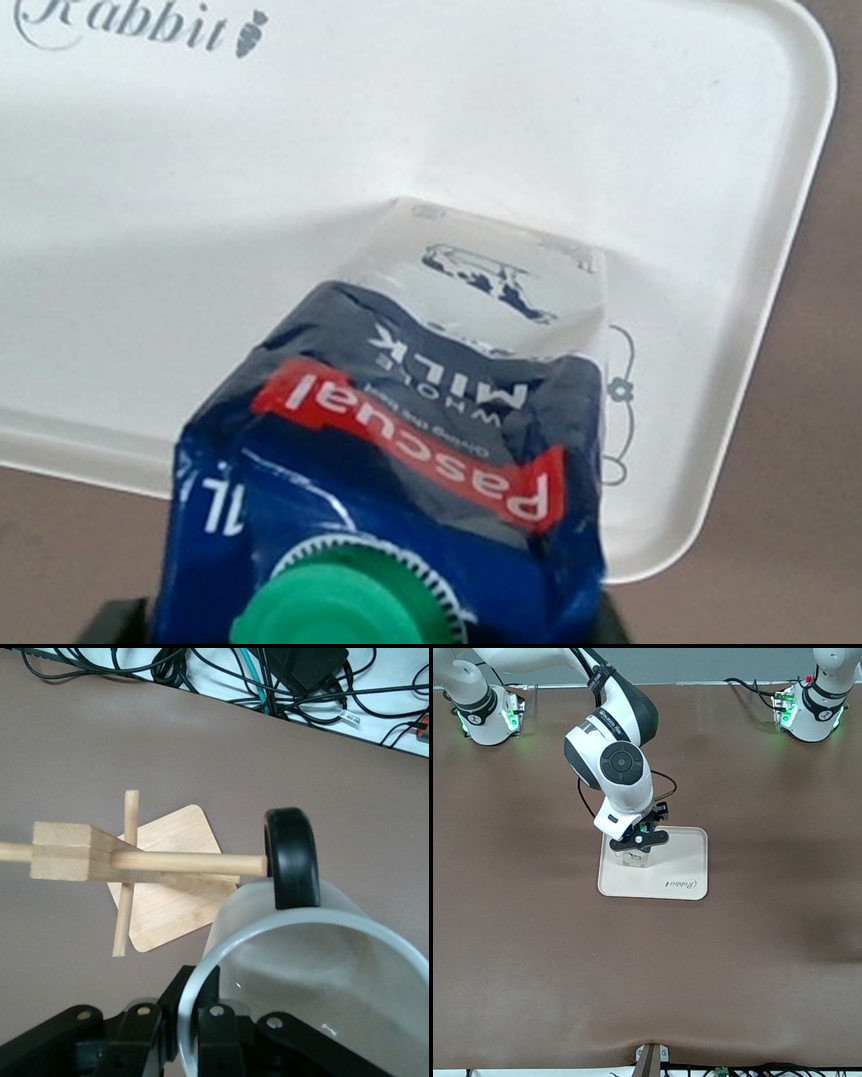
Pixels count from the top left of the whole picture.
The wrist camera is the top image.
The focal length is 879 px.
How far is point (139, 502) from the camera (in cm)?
34.9
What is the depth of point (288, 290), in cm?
31.8
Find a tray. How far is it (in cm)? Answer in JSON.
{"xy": [139, 211], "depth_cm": 31.3}
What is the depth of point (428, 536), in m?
0.127
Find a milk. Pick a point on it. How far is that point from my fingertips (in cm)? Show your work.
Where the fingertips would meet: at (357, 622), depth ≈ 16.4 cm
Milk: at (424, 480), depth ≈ 13.6 cm
Forward = object depth - fingertip depth = 13.6 - 16.4 = -2.8 cm
Right of the fingertips ≈ 1.2 cm
Down from the fingertips ≈ -3.2 cm
Distance = √(forward² + right² + down²) = √((-2.8)² + 1.2² + (-3.2)²) = 4.4 cm
